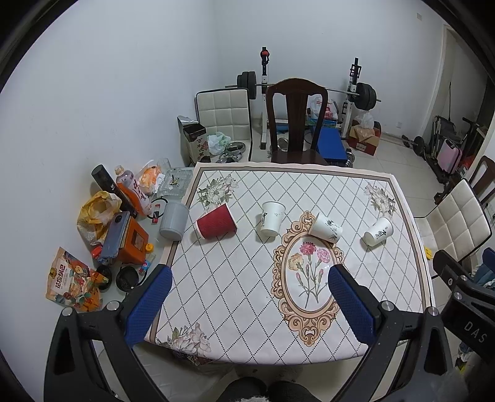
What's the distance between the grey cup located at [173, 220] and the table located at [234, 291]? 27.7 cm
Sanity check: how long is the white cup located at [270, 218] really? 10.4 cm
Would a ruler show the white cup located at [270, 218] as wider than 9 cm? no
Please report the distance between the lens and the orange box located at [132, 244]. 49.6 cm
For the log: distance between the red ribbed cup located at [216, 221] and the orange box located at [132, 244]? 27.4 cm
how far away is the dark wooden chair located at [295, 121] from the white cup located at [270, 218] 93.3 cm
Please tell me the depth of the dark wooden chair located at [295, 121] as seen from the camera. 118.2 cm
